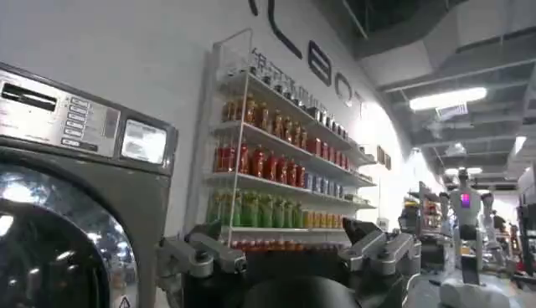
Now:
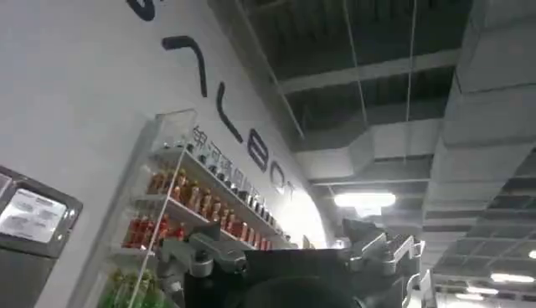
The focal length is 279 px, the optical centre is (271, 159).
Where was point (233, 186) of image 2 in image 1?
[300, 103]
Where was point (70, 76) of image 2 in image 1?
[129, 21]
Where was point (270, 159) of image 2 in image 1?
[333, 71]
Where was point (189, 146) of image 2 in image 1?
[252, 68]
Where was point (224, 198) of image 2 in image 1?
[294, 117]
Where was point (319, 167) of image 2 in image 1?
[389, 71]
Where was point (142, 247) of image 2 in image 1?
[230, 169]
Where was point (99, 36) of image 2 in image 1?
out of view
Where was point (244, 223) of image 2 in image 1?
[317, 139]
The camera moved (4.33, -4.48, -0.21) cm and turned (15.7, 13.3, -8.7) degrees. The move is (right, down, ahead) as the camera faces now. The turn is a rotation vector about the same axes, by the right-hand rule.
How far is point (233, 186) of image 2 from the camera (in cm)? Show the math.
Same point in image 1: (300, 103)
Lens distortion: small
Corrected for the turn = (300, 103) rotated by (-15.7, -13.3, 8.7) degrees = (237, 180)
Parallax in y = 180 - 186 = -6 px, too small to triangulate
Depth: about 241.3 cm
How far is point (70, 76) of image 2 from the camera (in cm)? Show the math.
Same point in image 1: (129, 21)
Lens distortion: small
Corrected for the turn = (129, 21) rotated by (-15.7, -13.3, 8.7) degrees = (76, 69)
Parallax in y = 69 - 76 = -7 px, too small to triangulate
Depth: about 157.4 cm
